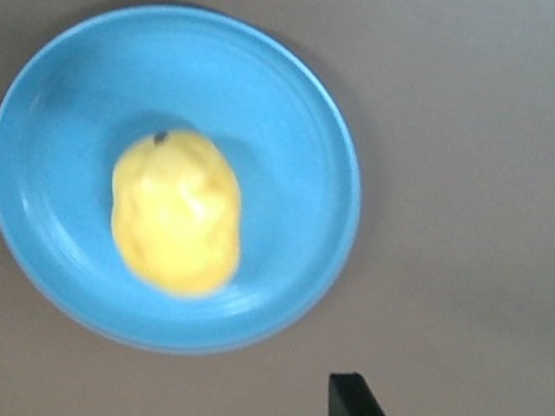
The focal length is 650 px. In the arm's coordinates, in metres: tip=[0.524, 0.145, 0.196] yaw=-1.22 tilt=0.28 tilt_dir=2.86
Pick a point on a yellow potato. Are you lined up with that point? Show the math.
Yellow potato: pixel (175, 218)
Going straight down, the gripper lands at: (211, 169)
Error right in the image ≈ -0.016 m
Error up in the image ≈ -0.022 m
Image right, in the arm's axes = (cos(yaw), sin(yaw)) = (cos(-1.22), sin(-1.22)) = (0.344, -0.939)
Image up, in the arm's axes = (-sin(yaw), cos(yaw)) = (0.939, 0.344)
Move = error right * image right + error up * image up = -0.016 * (0.344, -0.939) + (-0.022) * (0.939, 0.344) = (-0.026, 0.007) m
Target = tip + move = (0.524, 0.145) + (-0.026, 0.007) = (0.498, 0.152) m
Distance to move = sqrt((-0.026)^2 + 0.007^2) = 0.027 m
Lined up (within 0.02 m)? 0.027 >= 0.02, so no
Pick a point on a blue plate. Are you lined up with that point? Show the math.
Blue plate: pixel (131, 74)
Going straight down, the gripper lands at: (211, 169)
Error right in the image ≈ -0.046 m
Error up in the image ≈ 0.037 m
Image right, in the arm's axes = (cos(yaw), sin(yaw)) = (cos(-1.22), sin(-1.22)) = (0.344, -0.939)
Image up, in the arm's axes = (-sin(yaw), cos(yaw)) = (0.939, 0.344)
Move = error right * image right + error up * image up = -0.046 * (0.344, -0.939) + 0.037 * (0.939, 0.344) = (0.019, 0.056) m
Target = tip + move = (0.524, 0.145) + (0.019, 0.056) = (0.543, 0.201) m
Distance to move = sqrt(0.019^2 + 0.056^2) = 0.059 m
Lined up (within 0.02 m)? 0.059 >= 0.02, so no
